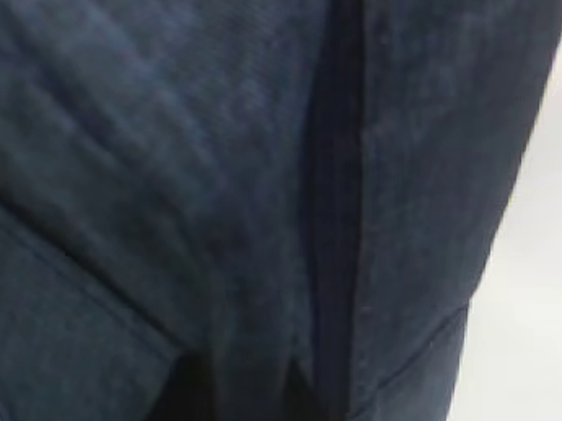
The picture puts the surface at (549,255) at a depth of 0.311 metres.
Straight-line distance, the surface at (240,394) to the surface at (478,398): 0.191 metres.
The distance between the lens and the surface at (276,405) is 0.101 metres.
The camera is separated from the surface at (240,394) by 0.100 metres.
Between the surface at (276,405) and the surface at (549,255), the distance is 0.233 metres.
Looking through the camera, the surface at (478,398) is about 0.274 metres away.
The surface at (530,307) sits 0.297 metres from the camera.
